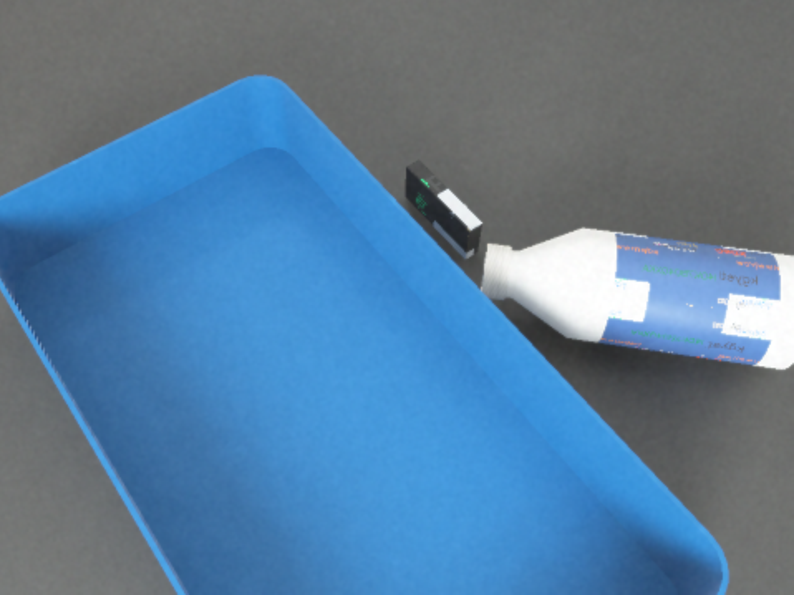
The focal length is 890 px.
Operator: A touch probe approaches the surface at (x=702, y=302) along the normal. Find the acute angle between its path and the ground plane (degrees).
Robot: 53
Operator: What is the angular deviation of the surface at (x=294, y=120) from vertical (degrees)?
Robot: 0
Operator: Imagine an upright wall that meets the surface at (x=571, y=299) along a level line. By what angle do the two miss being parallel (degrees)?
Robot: 32
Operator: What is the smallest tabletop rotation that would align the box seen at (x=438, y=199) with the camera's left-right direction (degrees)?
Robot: 53
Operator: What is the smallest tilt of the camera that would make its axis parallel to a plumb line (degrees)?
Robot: 32
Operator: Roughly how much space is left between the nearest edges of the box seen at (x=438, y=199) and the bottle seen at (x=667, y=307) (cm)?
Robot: 1.6
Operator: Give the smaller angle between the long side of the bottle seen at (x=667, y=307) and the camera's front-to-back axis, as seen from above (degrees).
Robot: 82
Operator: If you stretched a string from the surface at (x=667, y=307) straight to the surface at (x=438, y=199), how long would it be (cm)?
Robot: 14.4
